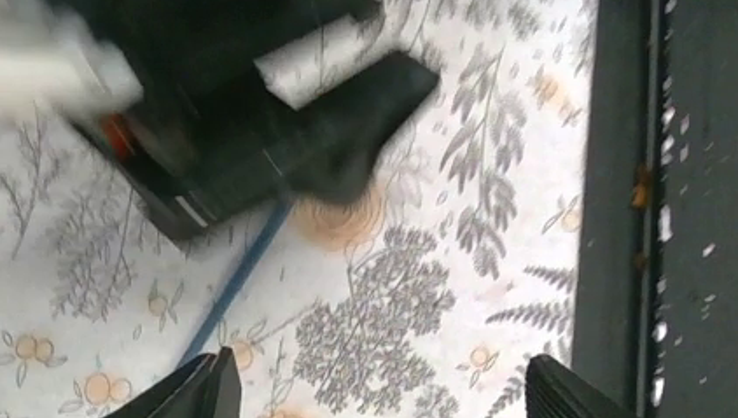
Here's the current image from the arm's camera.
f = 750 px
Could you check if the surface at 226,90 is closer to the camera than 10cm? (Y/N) N
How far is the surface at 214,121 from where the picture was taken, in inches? Looks like 8.1in.
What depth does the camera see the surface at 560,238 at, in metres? It's roughly 0.329m from the lens.
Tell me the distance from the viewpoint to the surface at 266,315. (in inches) That's 12.7in.
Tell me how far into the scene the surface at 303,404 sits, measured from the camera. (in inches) Roughly 12.2in from the viewpoint.
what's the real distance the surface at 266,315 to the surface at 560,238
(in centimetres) My estimate is 13.2cm.
